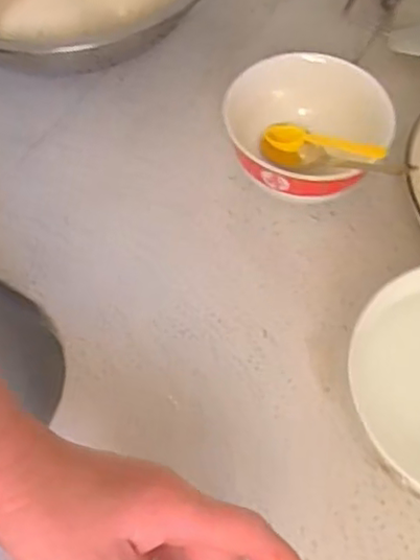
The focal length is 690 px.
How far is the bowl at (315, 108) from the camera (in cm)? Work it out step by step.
Opposite edges: (223, 123), (396, 123)
Actual span ≈ 12.3 cm
Span in the image = 396 - 223 = 173 px
Depth = focal length * actual span / span in the image = 690 * 12.3 / 173 = 49.1 cm
